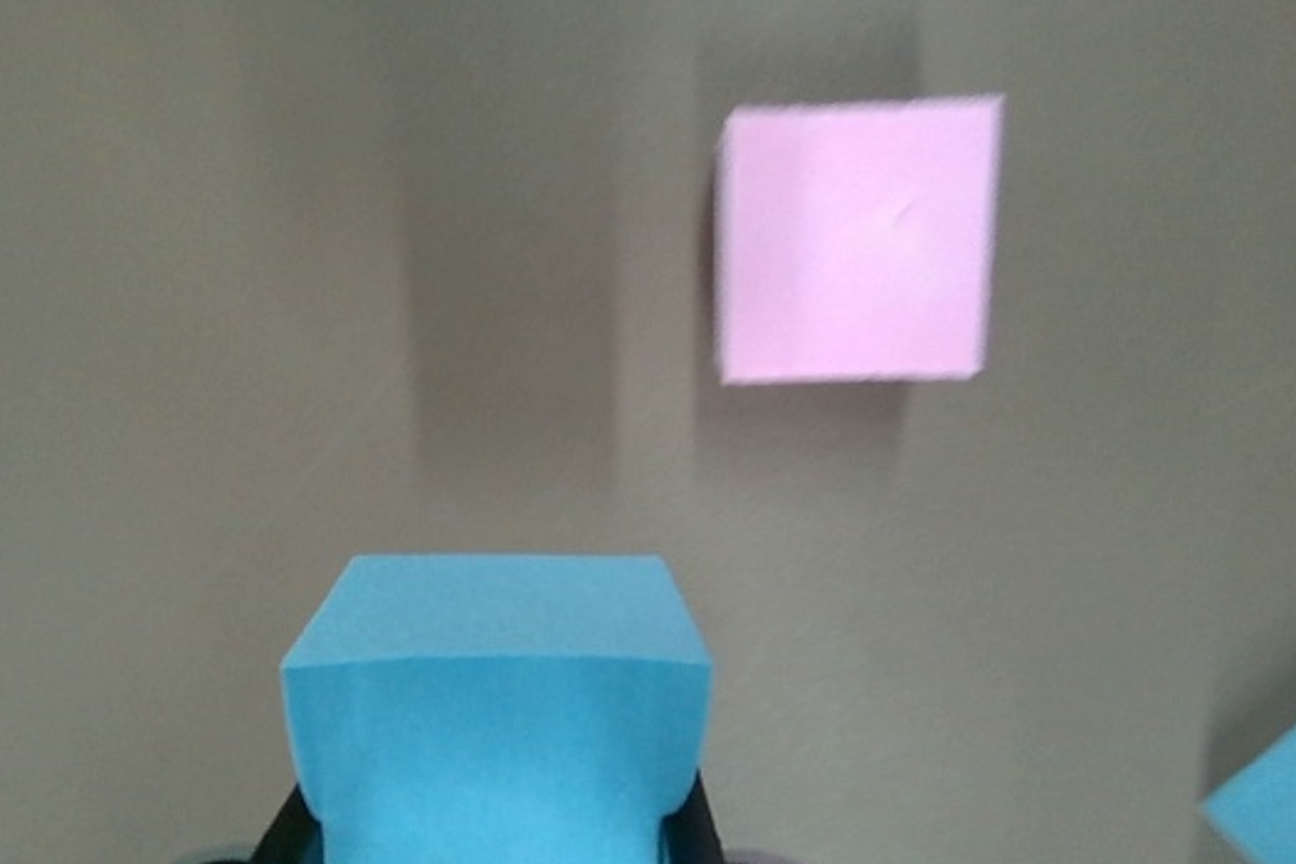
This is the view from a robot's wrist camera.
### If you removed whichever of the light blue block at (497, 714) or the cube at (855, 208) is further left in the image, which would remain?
the cube

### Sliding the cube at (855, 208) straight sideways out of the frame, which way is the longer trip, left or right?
left

